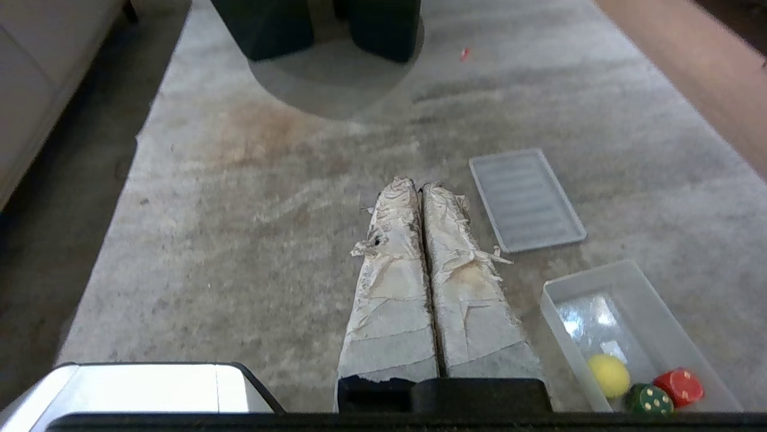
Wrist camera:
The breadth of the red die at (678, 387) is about 53 mm.
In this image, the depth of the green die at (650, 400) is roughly 583 mm.
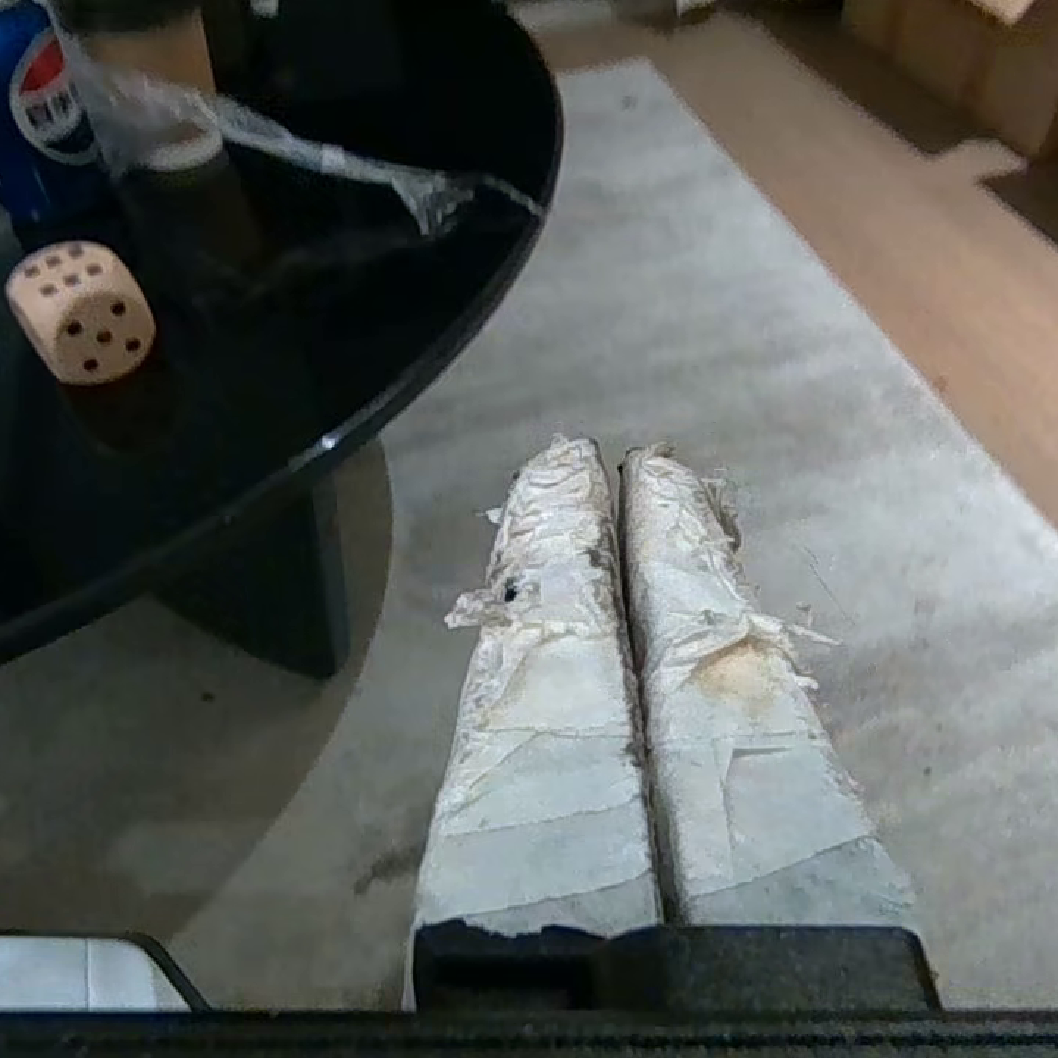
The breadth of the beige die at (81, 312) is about 55 mm.
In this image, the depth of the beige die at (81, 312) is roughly 434 mm.
